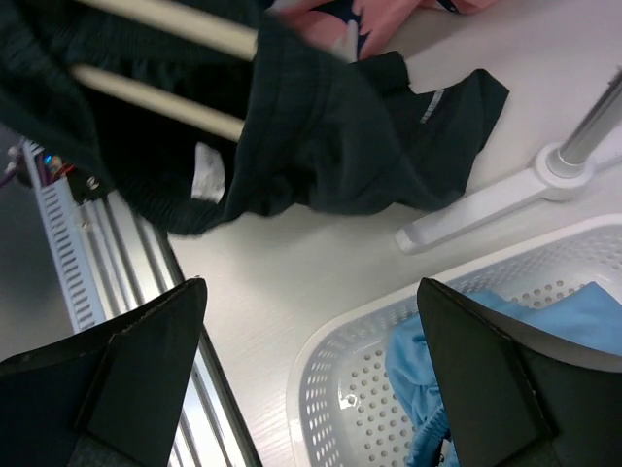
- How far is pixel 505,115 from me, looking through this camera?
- about 434 millimetres
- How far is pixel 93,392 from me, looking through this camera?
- about 75 millimetres
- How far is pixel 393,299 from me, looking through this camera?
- about 311 millimetres
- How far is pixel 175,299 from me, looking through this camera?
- about 119 millimetres
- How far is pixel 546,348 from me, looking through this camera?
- about 79 millimetres
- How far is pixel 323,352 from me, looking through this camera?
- about 330 millimetres
